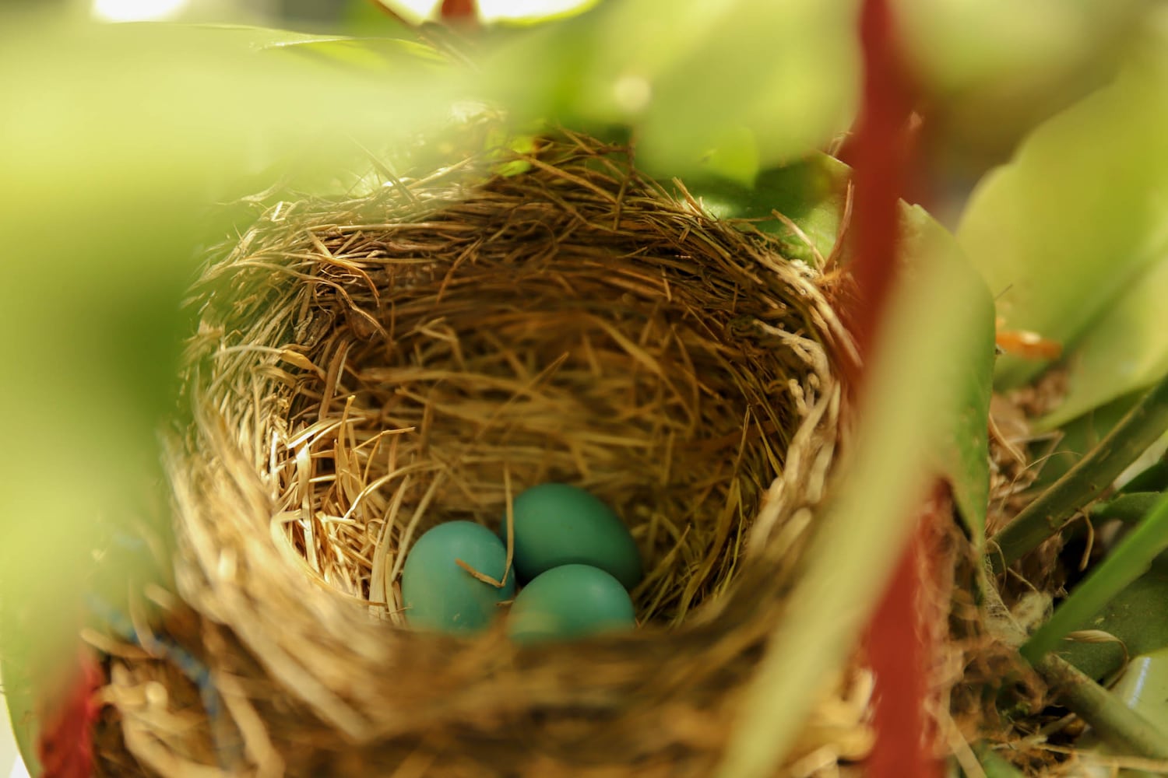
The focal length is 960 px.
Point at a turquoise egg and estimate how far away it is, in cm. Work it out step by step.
Pixel: (570, 534)
Endpoints: (504, 516), (640, 558)
Span in the image = sqrt((640 - 504)**2 + (558 - 516)**2) = 142 px
True span ~ 2.8 cm
Distance from the camera = focal length * true span / span in the image = 960 * 2.8 / 142 = 18.9 cm
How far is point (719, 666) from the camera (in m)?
0.109
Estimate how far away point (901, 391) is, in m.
0.059
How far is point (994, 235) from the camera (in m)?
0.180
